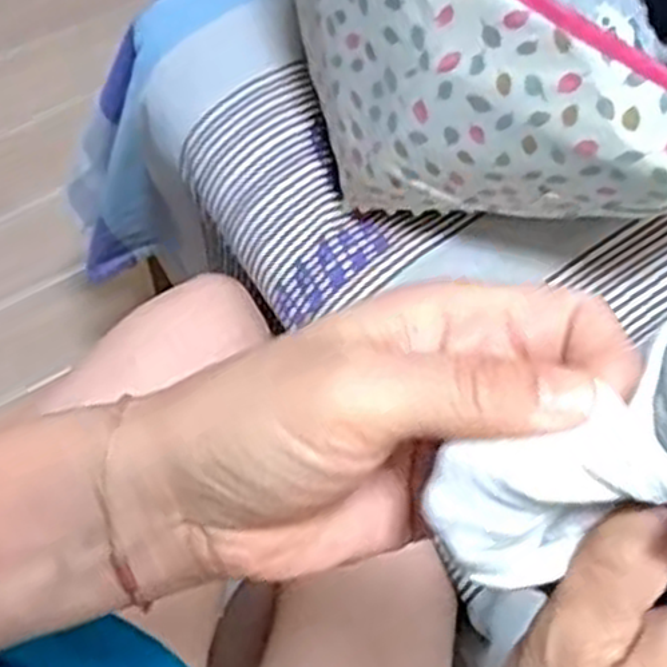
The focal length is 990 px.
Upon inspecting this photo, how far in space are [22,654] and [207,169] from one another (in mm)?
346

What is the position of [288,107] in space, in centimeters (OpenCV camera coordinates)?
(-3.2, -16.0, 70.5)

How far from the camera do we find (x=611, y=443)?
0.695 feet

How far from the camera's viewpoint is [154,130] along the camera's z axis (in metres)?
0.717

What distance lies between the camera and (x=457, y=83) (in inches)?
20.30

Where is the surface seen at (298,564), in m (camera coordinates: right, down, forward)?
(-0.008, 0.056, 0.240)

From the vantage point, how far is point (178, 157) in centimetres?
71.2

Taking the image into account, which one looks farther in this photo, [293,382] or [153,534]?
[153,534]

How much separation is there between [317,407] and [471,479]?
0.128ft

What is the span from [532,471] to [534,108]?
330 mm

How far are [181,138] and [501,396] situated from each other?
21.21 inches

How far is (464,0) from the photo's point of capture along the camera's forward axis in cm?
49.5

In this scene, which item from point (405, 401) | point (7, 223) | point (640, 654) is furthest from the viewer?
point (7, 223)

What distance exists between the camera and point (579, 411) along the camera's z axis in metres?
0.211

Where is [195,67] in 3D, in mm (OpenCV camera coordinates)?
(-97, -188, 706)

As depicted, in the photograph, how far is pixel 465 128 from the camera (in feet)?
1.755

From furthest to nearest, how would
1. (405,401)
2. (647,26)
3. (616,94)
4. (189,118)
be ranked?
1. (189,118)
2. (647,26)
3. (616,94)
4. (405,401)

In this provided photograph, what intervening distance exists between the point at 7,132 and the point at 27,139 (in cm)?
2.5

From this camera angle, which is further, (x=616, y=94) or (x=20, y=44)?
(x=20, y=44)

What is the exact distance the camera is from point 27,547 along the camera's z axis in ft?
0.814

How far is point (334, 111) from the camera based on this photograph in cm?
60.8

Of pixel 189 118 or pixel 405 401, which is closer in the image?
pixel 405 401
